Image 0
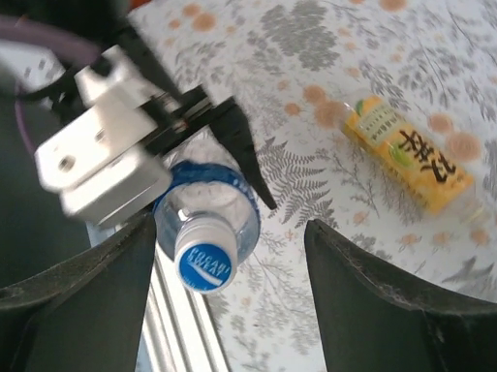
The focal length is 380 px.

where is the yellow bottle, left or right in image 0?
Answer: right
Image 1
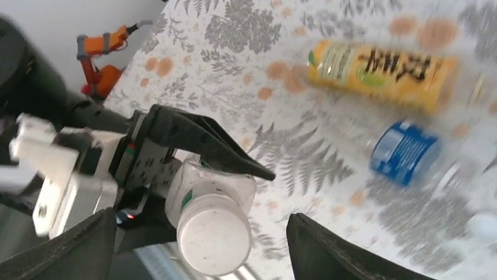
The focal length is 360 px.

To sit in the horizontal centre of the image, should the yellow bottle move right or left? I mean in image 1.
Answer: left
